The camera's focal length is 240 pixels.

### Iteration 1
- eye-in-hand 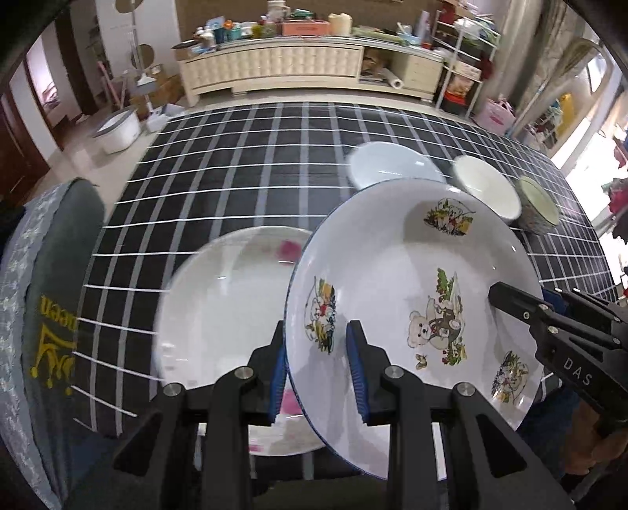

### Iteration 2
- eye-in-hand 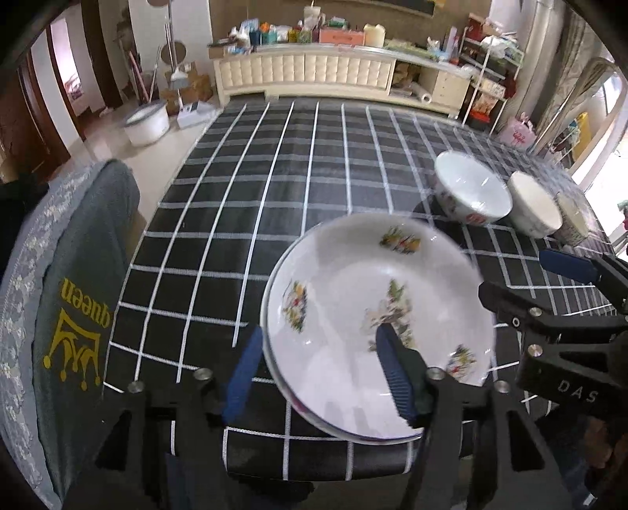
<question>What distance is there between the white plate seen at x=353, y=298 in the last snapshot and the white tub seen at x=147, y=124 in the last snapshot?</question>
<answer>1531mm.</answer>
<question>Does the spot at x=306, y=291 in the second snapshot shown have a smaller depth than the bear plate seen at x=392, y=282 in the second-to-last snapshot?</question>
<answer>No.</answer>

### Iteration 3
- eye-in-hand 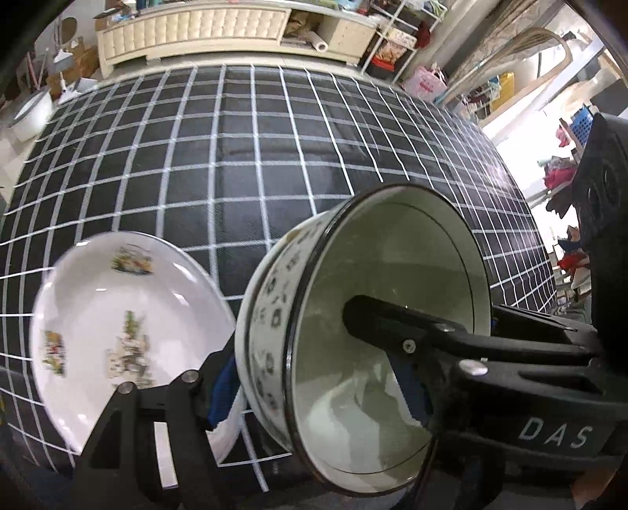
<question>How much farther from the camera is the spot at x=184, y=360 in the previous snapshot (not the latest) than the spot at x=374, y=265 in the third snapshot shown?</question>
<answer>73mm.</answer>
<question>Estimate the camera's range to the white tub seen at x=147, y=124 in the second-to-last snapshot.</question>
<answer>966mm.</answer>
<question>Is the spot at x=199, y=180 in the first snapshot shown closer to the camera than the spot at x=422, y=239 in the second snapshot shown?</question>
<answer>No.</answer>
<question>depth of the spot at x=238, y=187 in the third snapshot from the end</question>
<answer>288mm.</answer>
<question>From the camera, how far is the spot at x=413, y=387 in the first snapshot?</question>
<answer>64mm.</answer>
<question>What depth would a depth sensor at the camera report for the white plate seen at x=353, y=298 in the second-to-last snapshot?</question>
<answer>191mm.</answer>
